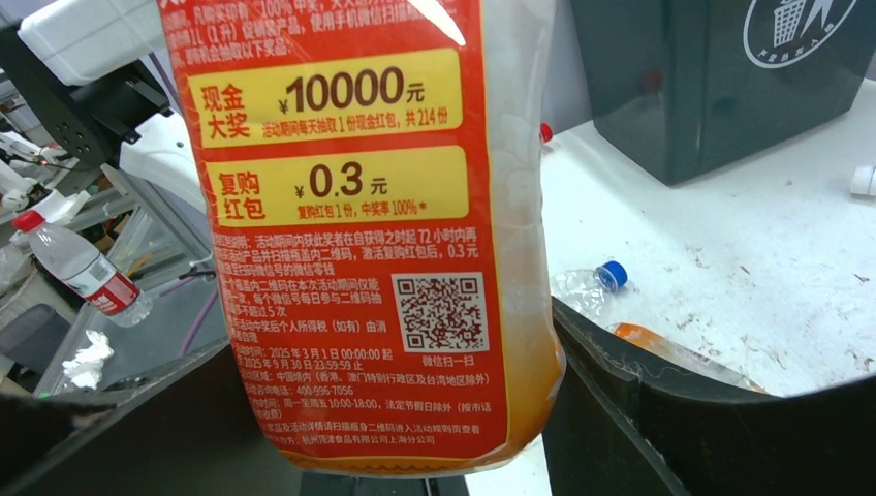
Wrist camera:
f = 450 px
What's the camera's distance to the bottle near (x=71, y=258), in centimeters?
The bottle near (x=71, y=258) sits about 65.7 centimeters away.
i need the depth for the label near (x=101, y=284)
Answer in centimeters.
Maybe 69.1 centimeters.
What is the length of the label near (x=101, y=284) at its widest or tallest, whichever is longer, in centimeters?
Looks like 8.5 centimeters.
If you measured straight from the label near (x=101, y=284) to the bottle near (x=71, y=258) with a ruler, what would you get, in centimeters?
Roughly 5.7 centimeters in a straight line.
